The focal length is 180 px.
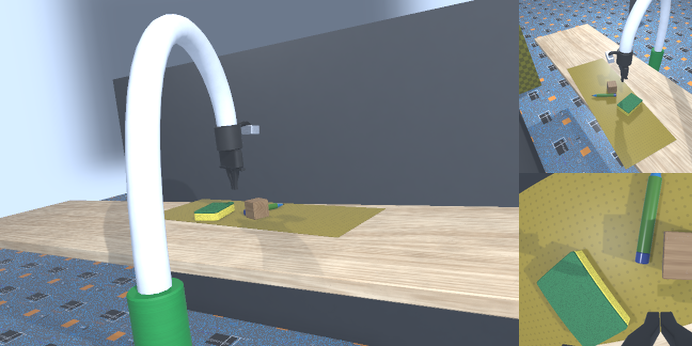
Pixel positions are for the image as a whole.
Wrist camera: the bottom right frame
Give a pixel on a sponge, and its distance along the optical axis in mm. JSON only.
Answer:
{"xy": [582, 300], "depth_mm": 223}

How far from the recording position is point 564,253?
253mm

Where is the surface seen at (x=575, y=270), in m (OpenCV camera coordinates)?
(-0.037, 0.013, 0.220)

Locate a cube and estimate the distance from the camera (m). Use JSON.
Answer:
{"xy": [686, 256], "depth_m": 0.162}

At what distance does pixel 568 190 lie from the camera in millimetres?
241

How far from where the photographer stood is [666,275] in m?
0.17

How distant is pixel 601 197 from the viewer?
228 millimetres

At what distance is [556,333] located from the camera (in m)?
0.28

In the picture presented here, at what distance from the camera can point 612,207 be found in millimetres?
225

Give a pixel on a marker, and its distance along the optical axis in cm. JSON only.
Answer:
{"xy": [649, 215], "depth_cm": 19.7}

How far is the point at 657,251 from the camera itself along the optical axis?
21.6 centimetres

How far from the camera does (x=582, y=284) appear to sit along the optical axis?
220 mm

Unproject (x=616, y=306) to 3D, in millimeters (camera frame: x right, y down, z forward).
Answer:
(12, 58, 225)
